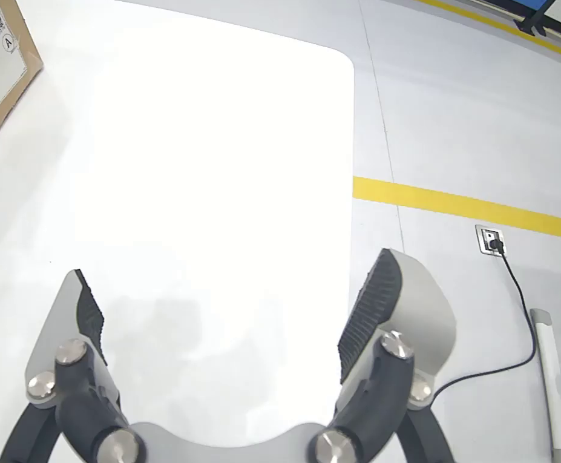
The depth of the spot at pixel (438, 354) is 8 cm.
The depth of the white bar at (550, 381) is 88 cm.
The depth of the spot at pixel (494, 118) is 145 cm.
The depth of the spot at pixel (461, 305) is 94 cm.
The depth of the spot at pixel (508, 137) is 141 cm.
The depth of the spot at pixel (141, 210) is 24 cm.
